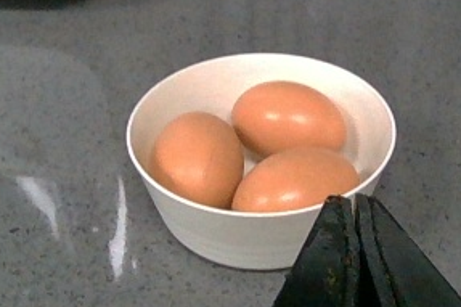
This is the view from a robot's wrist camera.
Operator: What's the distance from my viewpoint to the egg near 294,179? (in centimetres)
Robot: Maybe 25.7 centimetres.
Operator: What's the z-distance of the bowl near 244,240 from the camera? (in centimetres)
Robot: 24.8 centimetres from the camera.
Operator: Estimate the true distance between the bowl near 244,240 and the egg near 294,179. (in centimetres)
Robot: About 3.1 centimetres apart.
